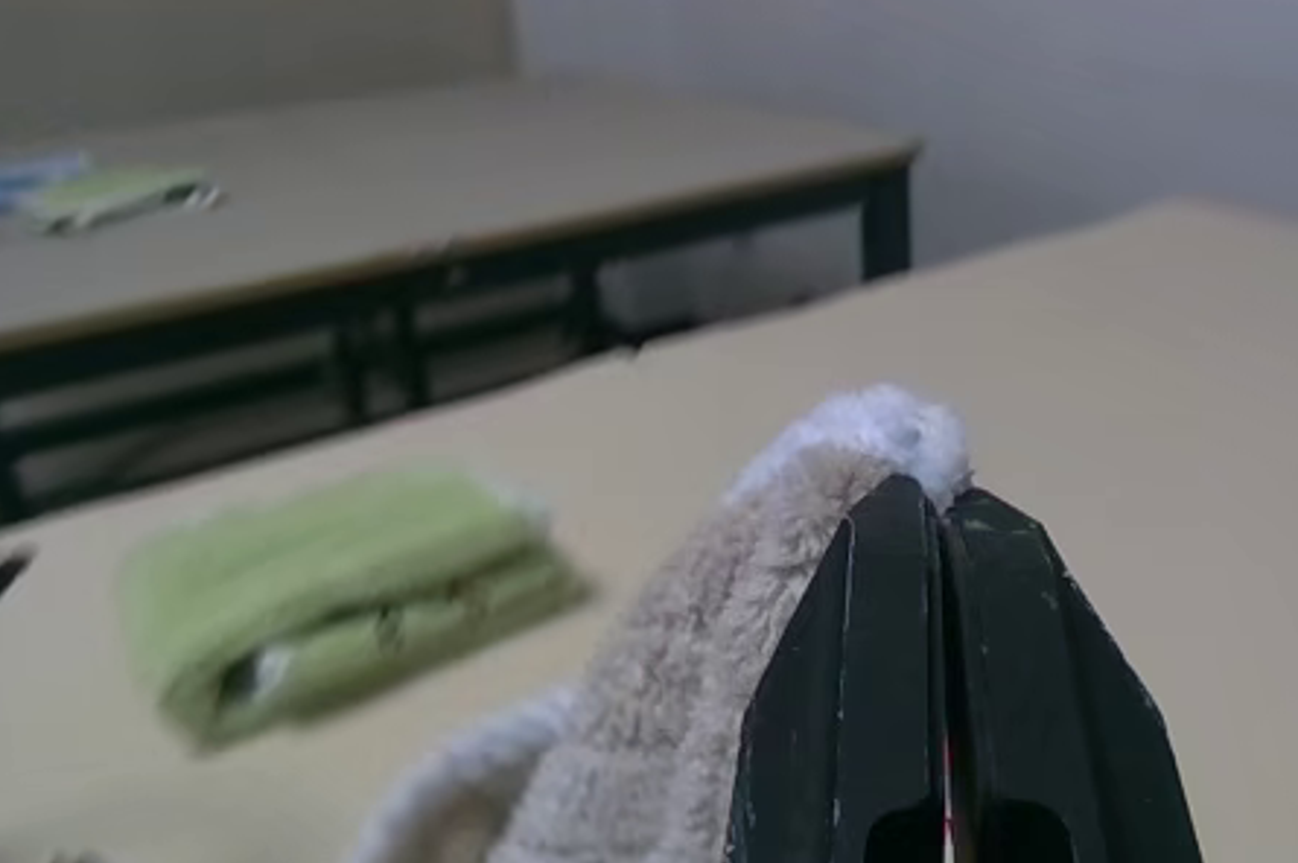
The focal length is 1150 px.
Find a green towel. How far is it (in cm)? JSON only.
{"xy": [278, 613], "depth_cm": 45.1}
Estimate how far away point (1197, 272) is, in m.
0.962
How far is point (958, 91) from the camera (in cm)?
168.2
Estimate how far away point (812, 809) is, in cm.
8.5
